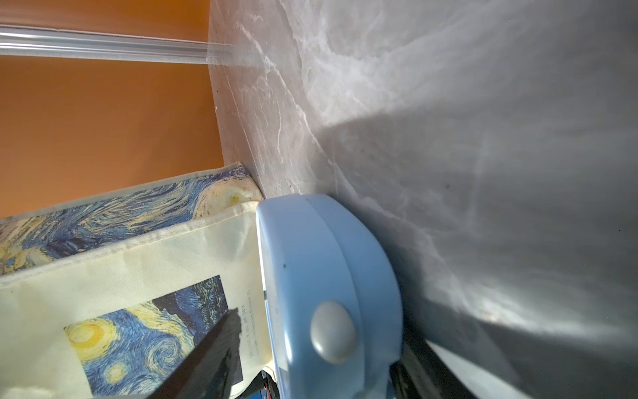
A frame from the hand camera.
How far to the left or right of where the gripper is pointing is the pale blue alarm clock?
Right: 0.005 metres.
Report the pale blue alarm clock's offset above or below the gripper's aim line in the end effector's frame.
Up: 0.034 metres.
